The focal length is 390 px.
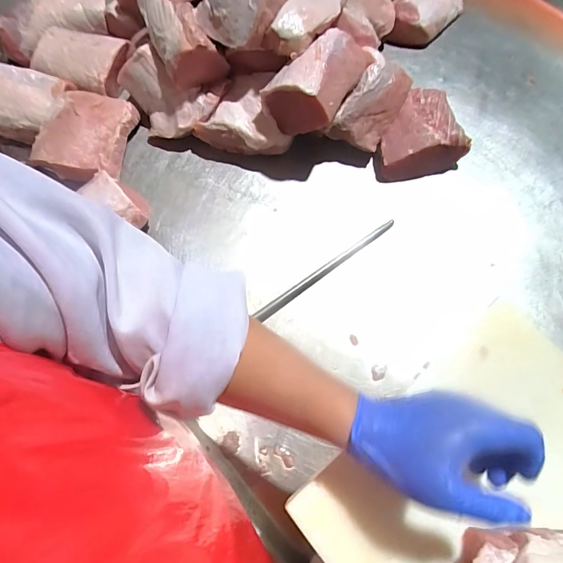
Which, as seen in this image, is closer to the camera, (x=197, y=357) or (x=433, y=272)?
(x=197, y=357)

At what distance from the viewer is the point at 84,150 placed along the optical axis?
2.044 ft

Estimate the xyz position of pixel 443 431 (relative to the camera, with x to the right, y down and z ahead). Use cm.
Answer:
(11.8, 10.9, 28.6)

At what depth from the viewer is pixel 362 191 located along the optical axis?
0.68 metres

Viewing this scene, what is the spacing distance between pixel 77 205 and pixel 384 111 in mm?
556

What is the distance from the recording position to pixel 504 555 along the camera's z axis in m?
0.30

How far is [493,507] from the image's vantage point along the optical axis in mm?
265

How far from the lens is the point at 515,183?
0.70 meters

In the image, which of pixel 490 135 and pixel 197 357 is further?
pixel 490 135

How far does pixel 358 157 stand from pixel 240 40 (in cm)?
26.6

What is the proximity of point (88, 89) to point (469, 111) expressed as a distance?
699 millimetres

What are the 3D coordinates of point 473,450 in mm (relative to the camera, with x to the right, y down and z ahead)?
(134, 119, 276)

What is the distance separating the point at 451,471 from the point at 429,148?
21.01 inches

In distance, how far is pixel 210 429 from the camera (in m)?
0.54

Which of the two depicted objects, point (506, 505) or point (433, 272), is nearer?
point (506, 505)

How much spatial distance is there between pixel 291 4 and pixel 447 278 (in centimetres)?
50.0

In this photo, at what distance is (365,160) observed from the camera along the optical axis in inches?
27.49

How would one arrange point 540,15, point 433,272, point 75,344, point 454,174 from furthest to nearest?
point 540,15, point 454,174, point 433,272, point 75,344

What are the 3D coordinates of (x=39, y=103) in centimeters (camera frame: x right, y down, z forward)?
(-39.7, -29.1, 64.5)

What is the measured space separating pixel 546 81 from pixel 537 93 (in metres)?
0.05

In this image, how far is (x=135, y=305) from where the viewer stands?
0.958 feet

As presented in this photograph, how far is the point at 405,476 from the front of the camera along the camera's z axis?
11.16 inches

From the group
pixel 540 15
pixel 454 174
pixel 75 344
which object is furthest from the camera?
pixel 540 15
